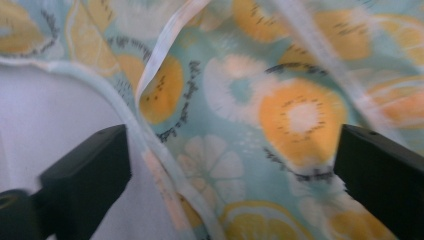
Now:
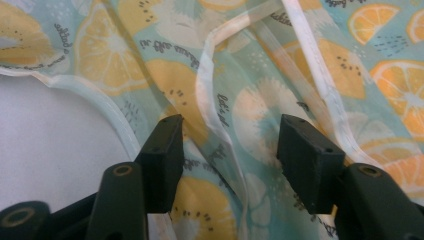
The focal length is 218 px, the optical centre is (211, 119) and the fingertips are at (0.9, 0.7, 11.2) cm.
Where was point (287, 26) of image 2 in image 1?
out of view
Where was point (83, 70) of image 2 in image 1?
[79, 56]
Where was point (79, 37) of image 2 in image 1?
[69, 24]
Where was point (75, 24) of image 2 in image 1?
[61, 10]
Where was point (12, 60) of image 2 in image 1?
[7, 49]
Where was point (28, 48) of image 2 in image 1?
[19, 36]
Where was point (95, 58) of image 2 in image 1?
[88, 45]
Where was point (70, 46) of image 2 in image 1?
[58, 31]
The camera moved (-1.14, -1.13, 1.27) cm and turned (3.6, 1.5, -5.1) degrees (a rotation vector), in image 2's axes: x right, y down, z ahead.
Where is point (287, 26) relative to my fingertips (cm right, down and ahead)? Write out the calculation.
Match in image 1: out of view, so can't triangulate
Depth ≈ 10.7 cm
Right of the camera = (x − centre x) × depth / focal length = (287 − 211) × 10.7 / 218 = 3.7 cm
Down from the camera = (y − centre y) × depth / focal length = (26 − 119) × 10.7 / 218 = -4.6 cm
Offset = (right, down, depth) − fingertips = (3.7, -4.6, 10.7) − (0.9, 0.7, 11.2) = (2.8, -5.3, -0.5) cm
Between the fingers? no
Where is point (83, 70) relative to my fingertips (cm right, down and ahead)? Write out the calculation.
Match in image 1: (79, 56)
Lens distortion: small, but there's too little parallax to triangulate reliably
Depth ≈ 11.0 cm
Right of the camera = (x − centre x) × depth / focal length = (83 − 211) × 11.0 / 218 = -6.5 cm
Down from the camera = (y − centre y) × depth / focal length = (70 − 119) × 11.0 / 218 = -2.5 cm
Offset = (right, down, depth) − fingertips = (-6.5, -2.5, 11.0) − (0.9, 0.7, 11.2) = (-7.4, -3.2, -0.2) cm
Between the fingers? no
